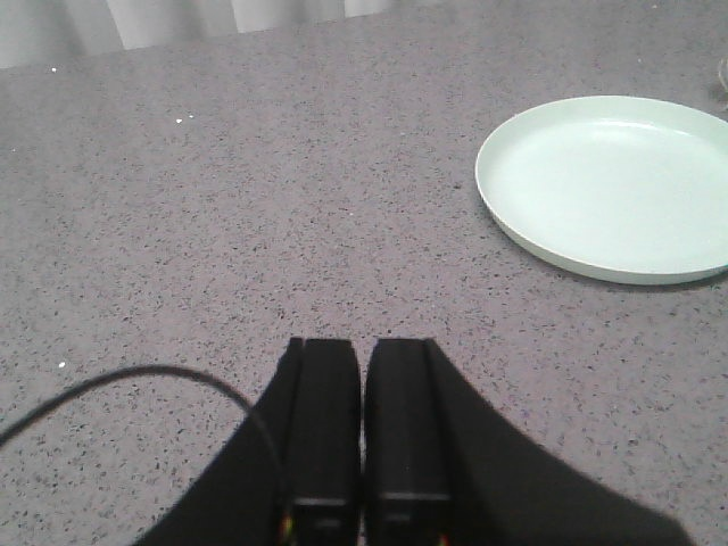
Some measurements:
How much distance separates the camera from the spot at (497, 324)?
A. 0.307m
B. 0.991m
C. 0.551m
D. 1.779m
A
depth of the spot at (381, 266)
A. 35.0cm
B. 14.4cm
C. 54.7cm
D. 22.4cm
A
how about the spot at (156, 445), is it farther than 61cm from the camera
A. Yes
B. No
B
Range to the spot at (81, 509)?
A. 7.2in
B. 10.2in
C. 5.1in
B
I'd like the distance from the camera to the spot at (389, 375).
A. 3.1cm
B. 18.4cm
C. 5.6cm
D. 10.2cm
D
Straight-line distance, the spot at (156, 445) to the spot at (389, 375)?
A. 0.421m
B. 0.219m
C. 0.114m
B
